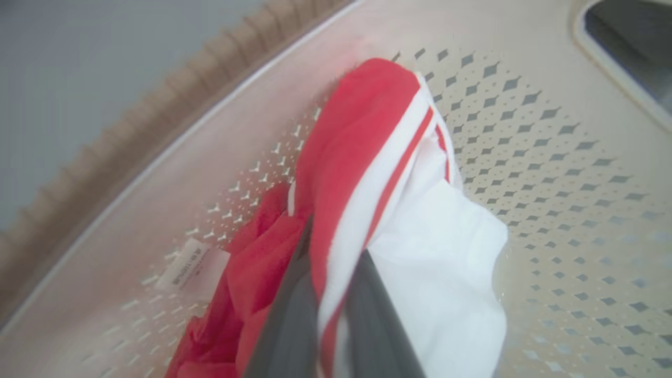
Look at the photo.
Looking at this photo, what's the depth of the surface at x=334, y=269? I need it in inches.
2.9 in
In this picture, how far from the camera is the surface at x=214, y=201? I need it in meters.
0.142 m
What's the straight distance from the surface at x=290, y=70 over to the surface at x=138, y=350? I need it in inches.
7.2 in
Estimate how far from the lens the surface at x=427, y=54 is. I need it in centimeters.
14.3 cm
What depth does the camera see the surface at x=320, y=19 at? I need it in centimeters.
10.5 cm
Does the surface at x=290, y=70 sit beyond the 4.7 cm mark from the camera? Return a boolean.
true
